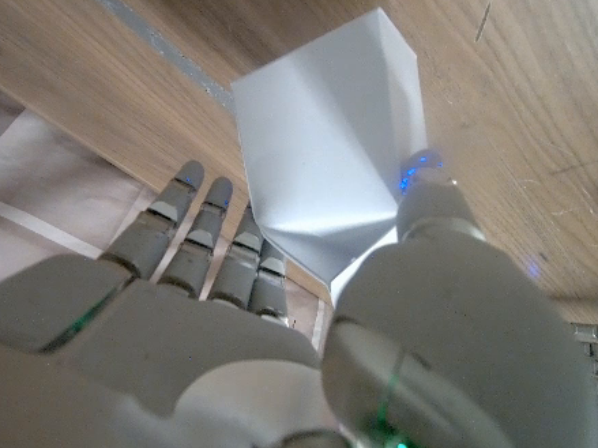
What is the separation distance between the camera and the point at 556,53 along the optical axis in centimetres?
22.6

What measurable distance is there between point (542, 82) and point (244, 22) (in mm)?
223

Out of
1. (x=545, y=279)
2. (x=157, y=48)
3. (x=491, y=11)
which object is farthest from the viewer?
(x=545, y=279)

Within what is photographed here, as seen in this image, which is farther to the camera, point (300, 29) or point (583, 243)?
point (583, 243)

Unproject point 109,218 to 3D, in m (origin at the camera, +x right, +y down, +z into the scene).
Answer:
(-0.292, -0.008, 0.437)

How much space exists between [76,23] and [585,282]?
628 millimetres

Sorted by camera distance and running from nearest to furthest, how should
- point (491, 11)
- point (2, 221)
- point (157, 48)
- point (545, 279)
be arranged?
point (491, 11), point (157, 48), point (2, 221), point (545, 279)

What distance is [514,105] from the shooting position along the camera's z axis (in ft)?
0.848

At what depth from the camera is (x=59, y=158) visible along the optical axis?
411 mm

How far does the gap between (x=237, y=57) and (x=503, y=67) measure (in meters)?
0.204

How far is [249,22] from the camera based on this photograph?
24.2cm

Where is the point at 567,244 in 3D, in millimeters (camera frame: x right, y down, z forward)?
(290, 21, 372)

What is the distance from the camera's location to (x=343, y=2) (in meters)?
0.220

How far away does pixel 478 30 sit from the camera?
222mm

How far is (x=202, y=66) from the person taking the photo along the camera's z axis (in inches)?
11.04

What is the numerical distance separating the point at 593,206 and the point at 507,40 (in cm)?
19.4

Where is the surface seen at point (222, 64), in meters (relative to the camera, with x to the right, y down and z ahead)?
(-0.071, -0.136, 0.275)

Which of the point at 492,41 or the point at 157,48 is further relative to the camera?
the point at 157,48

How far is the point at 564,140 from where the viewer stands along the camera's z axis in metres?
0.274

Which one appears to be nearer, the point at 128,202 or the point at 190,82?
the point at 190,82

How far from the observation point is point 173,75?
29.4cm

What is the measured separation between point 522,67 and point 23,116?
56.8cm

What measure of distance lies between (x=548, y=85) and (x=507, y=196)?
0.117 metres
